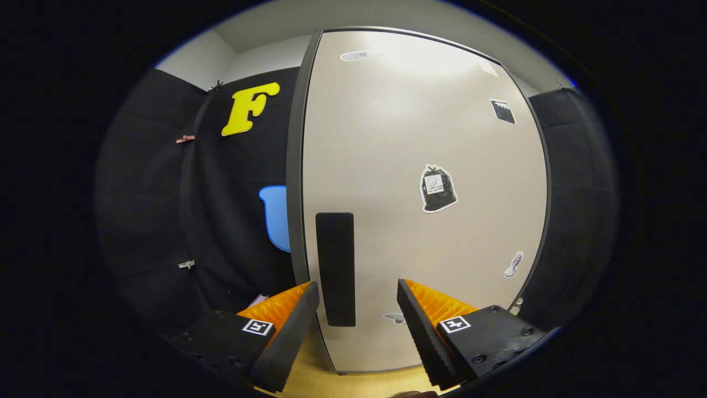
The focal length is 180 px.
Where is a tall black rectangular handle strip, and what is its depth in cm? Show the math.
Pixel: (335, 269)
Edges: (319, 270), (354, 269)
Apparent span = √((354 − 319)² + (270 − 269)²) = 35 px
Real span ≈ 3.5 cm
Depth = focal length × real span / apparent span = 180 × 3.5 / 35 = 18.0 cm
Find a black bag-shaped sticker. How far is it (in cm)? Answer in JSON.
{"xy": [437, 189], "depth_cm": 16.7}
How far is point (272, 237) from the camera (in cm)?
61.9
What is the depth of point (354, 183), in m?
0.169
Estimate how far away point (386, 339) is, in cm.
18.8
